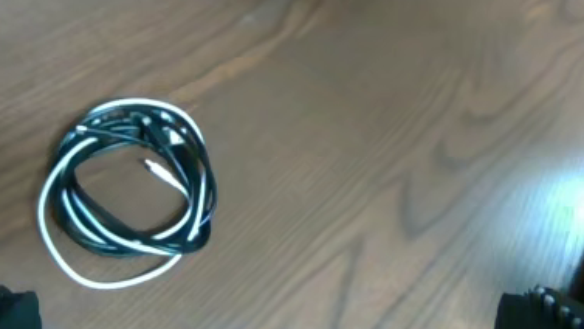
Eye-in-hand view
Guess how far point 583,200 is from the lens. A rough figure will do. approximately 59 centimetres
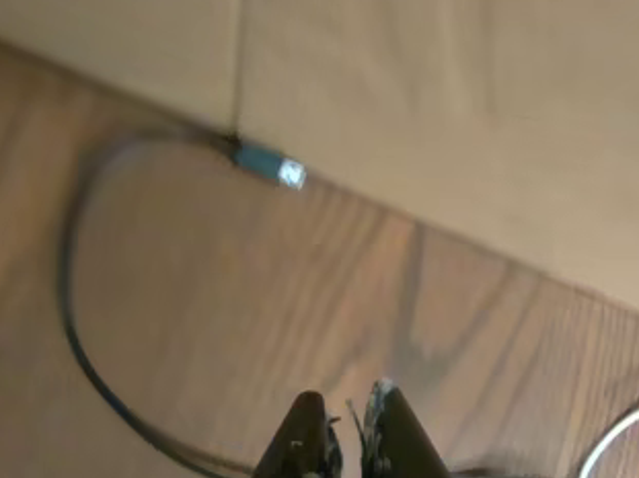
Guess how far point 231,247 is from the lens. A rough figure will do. approximately 38 centimetres
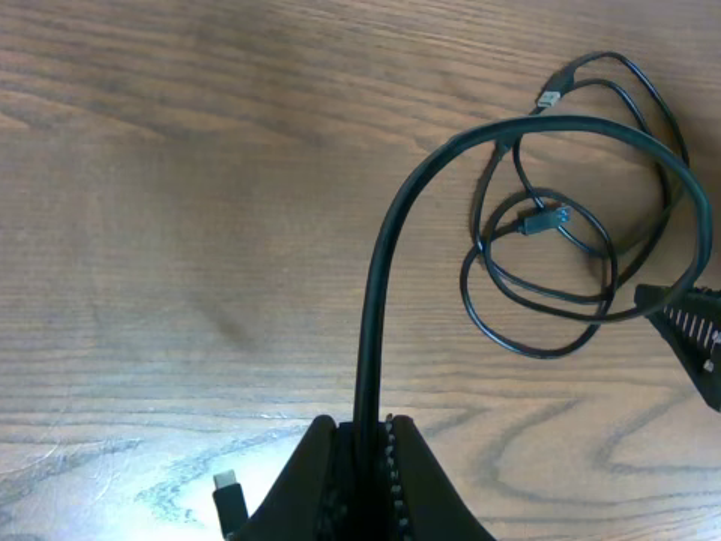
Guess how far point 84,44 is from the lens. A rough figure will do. approximately 29 centimetres
